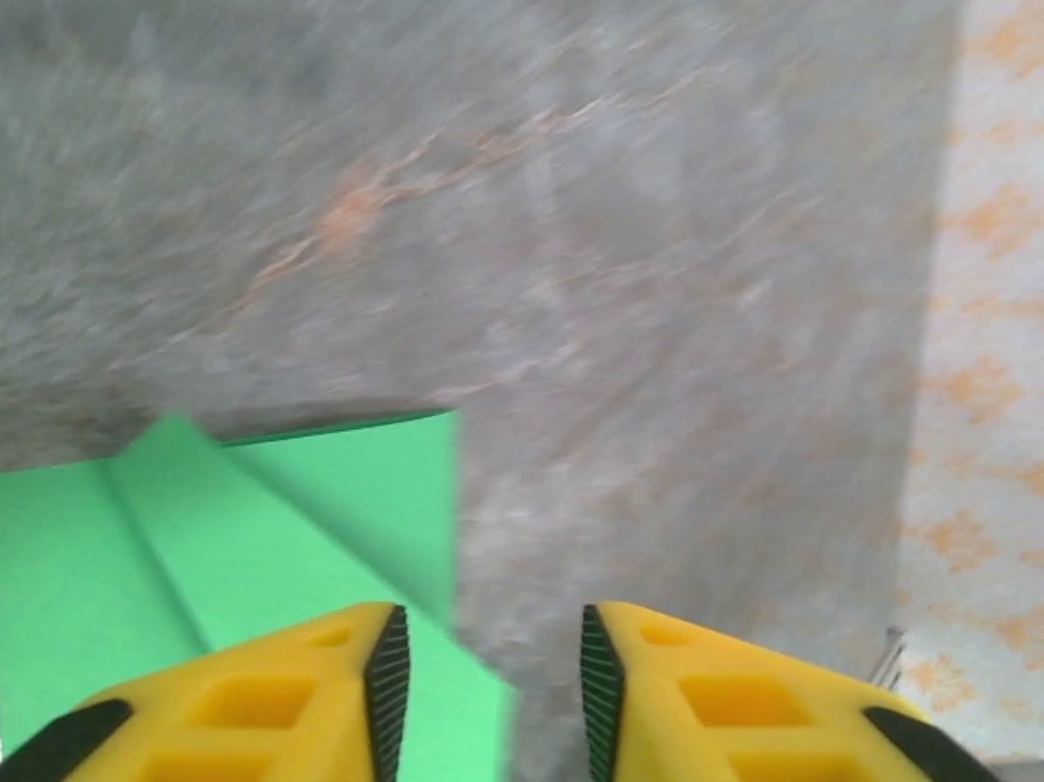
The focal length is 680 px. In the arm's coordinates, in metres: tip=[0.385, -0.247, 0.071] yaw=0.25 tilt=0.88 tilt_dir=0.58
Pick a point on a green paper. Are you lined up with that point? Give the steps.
Green paper: at (255, 569)
Spot straight below the gripper: (282, 529)
Offset right in the picture ≈ -0.006 m
Offset up in the picture ≈ -0.007 m
Picture right, in the arm's axes = (cos(yaw), sin(yaw)) = (cos(0.25), sin(0.25)) = (0.969, 0.247)
Picture up, in the arm's axes = (-sin(yaw), cos(yaw)) = (-0.247, 0.969)
Move = offset right × picture right + offset up × picture up = -0.006 × (0.969, 0.247) + (-0.007) × (-0.247, 0.969) = (-0.004, -0.008) m
New position = tip + move = (0.385, -0.247) + (-0.004, -0.008) = (0.381, -0.255) m
Length of the move = √((-0.004)² + (-0.008)²) = 0.009 m
Lined up (within 0.02 m)? 0.009 < 0.02, so yes
